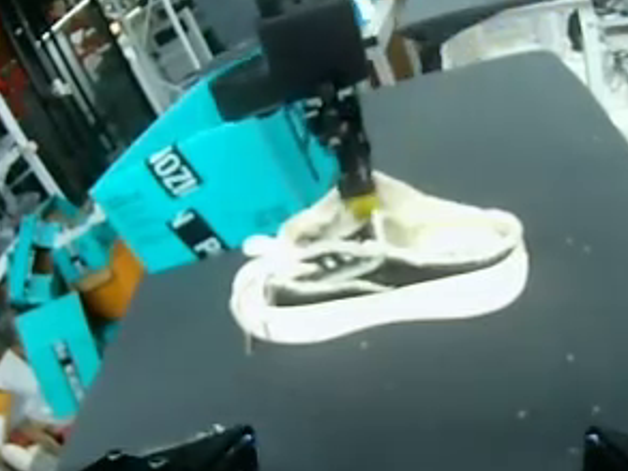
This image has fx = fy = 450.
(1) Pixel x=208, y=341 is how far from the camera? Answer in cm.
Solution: 46.6 centimeters
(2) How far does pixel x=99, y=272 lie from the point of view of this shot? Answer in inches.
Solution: 62.3 inches
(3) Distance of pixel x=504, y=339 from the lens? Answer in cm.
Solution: 30.1 centimeters
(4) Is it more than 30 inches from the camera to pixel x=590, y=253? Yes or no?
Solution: no
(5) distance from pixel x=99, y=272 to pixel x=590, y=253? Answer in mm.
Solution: 1644 millimeters
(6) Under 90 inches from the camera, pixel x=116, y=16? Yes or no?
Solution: no
